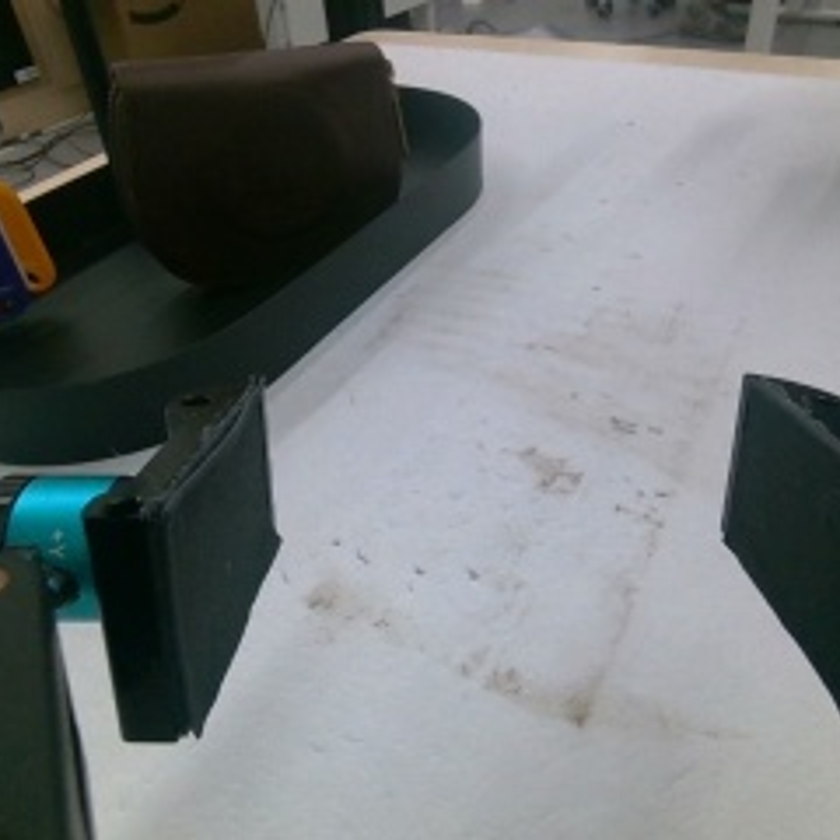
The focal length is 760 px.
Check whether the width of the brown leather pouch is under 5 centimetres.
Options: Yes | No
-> No
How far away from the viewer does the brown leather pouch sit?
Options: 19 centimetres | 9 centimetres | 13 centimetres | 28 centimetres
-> 28 centimetres
